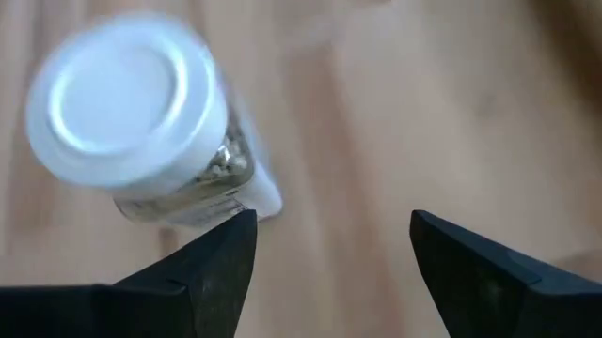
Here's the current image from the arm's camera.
the 3d offset from hand to the jar at x=151, y=123 in hand frame
a. 4.6 centimeters to the left, 4.2 centimeters up, 2.7 centimeters back
b. 4.6 centimeters to the right, 4.2 centimeters down, 2.7 centimeters back
c. 4.6 centimeters to the right, 4.2 centimeters up, 2.7 centimeters back
d. 4.6 centimeters to the left, 4.2 centimeters down, 2.7 centimeters back

a

